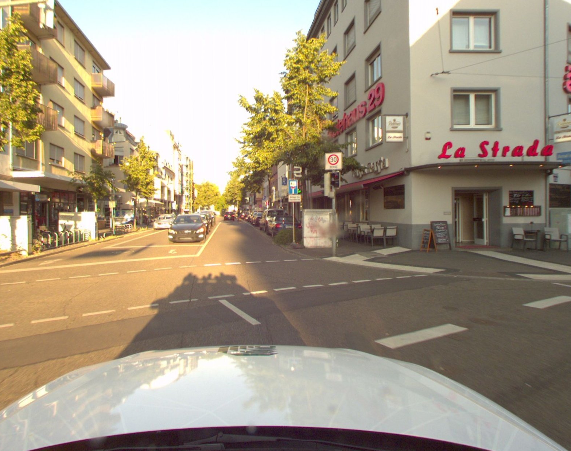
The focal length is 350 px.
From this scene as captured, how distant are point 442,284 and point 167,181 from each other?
62.5 meters

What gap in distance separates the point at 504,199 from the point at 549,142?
257 centimetres

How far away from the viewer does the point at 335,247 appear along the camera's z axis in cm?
1462

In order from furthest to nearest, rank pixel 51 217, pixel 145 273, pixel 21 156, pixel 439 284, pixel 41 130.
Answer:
pixel 51 217 > pixel 21 156 > pixel 41 130 > pixel 145 273 > pixel 439 284

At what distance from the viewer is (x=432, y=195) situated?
583 inches

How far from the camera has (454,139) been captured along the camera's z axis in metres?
14.8

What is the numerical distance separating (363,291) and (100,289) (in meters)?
5.19

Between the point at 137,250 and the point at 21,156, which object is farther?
the point at 21,156

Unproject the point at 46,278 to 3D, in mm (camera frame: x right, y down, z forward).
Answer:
(-5818, 1282, 7973)

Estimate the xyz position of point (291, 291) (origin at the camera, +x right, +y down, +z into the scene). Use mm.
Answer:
(62, 1223, 6838)

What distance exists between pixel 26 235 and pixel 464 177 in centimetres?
1726

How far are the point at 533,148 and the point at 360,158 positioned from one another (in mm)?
7441

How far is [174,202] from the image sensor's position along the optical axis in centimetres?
7411

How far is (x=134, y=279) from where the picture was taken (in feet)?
25.9

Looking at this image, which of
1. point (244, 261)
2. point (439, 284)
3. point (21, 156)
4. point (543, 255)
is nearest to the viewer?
point (439, 284)

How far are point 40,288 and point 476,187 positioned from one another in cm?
1565

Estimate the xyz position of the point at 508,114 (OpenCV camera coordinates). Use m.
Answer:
(8.70, -4.38, 15.15)

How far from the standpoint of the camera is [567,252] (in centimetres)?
1387

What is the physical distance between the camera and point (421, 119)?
14.6 meters

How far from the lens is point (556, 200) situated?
1605cm

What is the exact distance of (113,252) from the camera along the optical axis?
1345 centimetres

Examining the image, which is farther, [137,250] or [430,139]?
[430,139]

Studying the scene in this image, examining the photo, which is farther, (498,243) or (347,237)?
(347,237)
